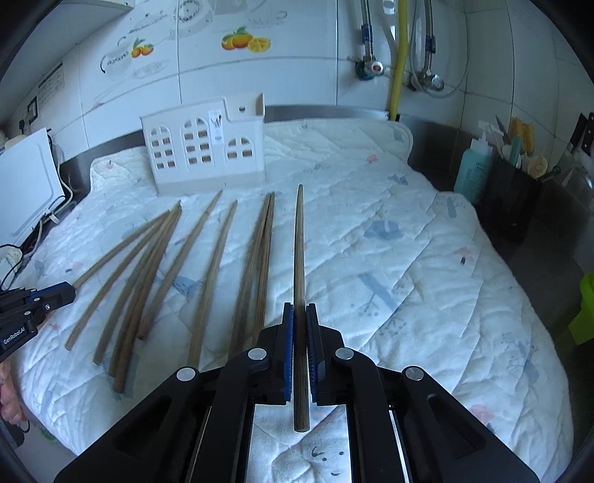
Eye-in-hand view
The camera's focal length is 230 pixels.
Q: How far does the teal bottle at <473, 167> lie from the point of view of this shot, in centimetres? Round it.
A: 30cm
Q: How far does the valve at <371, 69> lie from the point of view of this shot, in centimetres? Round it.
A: 29cm
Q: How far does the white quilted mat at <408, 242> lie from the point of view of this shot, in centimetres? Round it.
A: 22cm
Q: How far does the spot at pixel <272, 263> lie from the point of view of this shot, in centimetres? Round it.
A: 20cm
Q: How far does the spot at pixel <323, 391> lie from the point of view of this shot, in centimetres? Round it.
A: 6cm
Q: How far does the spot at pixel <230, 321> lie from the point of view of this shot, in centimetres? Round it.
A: 16cm
